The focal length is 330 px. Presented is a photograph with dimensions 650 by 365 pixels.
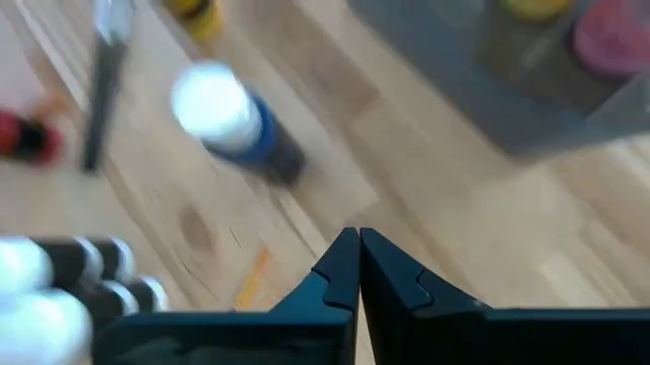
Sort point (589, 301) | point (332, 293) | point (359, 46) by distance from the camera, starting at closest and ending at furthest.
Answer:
point (332, 293) < point (589, 301) < point (359, 46)

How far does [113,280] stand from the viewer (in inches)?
7.73

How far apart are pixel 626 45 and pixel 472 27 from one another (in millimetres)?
80

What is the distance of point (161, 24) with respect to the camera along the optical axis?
244 millimetres

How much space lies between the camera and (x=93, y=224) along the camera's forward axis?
22.4 centimetres

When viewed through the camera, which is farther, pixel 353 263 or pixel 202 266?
pixel 202 266

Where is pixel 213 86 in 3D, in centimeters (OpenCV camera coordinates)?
(-4.3, -3.5, 12.0)

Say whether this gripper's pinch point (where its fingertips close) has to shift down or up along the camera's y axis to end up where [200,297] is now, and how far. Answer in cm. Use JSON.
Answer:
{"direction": "down", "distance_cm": 5.4}

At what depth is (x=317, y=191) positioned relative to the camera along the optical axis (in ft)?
0.686

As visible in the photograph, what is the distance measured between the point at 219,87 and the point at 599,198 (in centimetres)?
21.2

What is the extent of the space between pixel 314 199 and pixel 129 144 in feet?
0.456

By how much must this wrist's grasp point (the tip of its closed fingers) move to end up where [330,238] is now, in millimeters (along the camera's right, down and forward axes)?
(-11, 16, 94)

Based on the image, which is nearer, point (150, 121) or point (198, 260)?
point (198, 260)

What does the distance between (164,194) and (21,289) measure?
0.089 meters

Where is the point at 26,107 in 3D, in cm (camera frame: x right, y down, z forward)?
(-23.1, -5.6, 24.6)

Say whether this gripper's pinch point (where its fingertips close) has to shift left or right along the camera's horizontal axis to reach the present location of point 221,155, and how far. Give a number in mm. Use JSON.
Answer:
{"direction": "left", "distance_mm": 58}

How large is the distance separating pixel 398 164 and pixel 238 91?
117mm

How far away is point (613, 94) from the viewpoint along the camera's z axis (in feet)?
0.636

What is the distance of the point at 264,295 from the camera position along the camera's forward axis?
202mm

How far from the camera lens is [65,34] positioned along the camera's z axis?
25.4 cm

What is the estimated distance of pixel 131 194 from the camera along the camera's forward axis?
0.224 metres

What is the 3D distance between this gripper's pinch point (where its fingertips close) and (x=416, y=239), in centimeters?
9.8

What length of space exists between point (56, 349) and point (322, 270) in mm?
142

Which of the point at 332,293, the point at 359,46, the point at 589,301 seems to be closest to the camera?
the point at 332,293

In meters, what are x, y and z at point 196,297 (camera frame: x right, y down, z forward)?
(-0.085, 0.073, 0.207)

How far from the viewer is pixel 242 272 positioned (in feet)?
0.675

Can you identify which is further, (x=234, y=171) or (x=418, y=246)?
(x=234, y=171)
